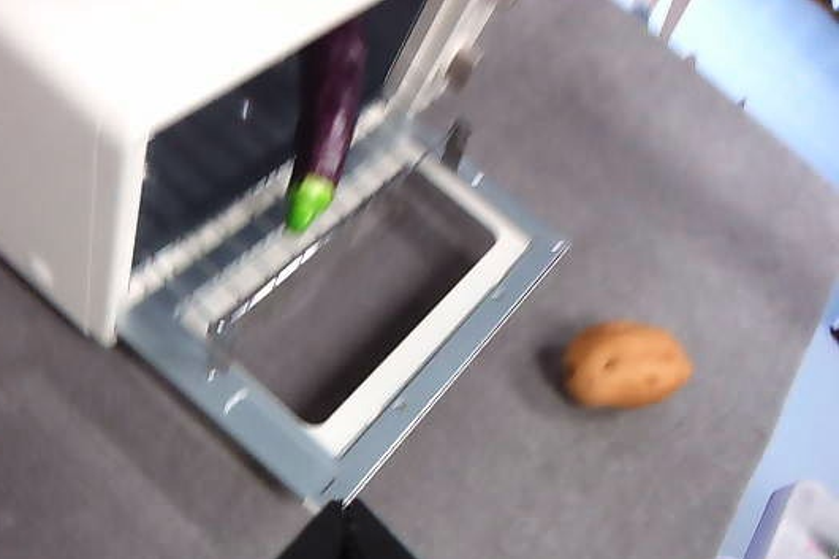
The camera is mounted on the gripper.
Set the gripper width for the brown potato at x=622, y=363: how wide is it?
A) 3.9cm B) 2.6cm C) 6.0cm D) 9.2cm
C
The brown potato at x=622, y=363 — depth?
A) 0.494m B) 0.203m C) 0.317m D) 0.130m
A
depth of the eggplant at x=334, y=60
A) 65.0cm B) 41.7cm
B
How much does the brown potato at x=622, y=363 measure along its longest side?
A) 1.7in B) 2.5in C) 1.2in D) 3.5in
D
